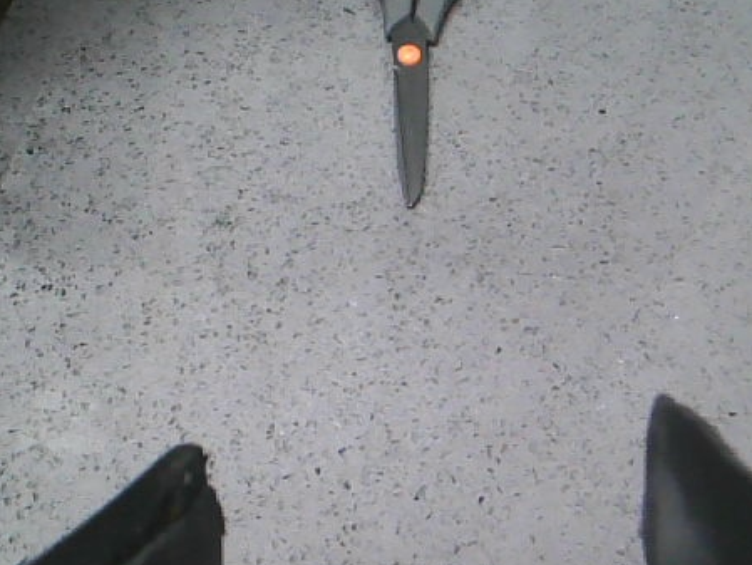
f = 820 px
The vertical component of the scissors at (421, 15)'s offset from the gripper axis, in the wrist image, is 4.8 centimetres up.
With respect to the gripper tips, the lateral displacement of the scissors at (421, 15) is 0.5 centimetres to the left.
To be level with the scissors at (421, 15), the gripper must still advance 29.4 centimetres.
